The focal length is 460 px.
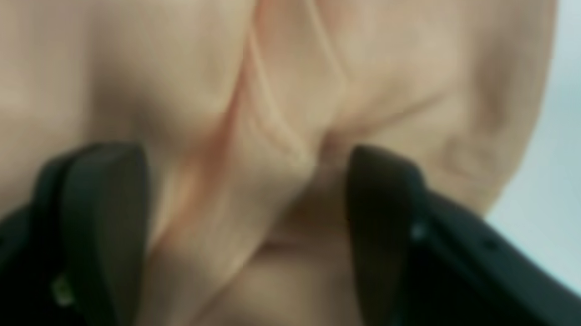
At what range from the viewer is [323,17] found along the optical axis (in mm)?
110

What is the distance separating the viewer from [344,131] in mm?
110

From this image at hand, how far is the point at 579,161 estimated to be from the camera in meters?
0.129

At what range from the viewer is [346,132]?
11.0 centimetres

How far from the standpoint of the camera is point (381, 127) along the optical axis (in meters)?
0.110

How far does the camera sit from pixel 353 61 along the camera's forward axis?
0.362 feet

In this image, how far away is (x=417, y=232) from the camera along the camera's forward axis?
79mm

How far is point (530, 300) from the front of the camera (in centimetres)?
6.4

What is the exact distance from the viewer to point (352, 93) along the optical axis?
0.362 ft
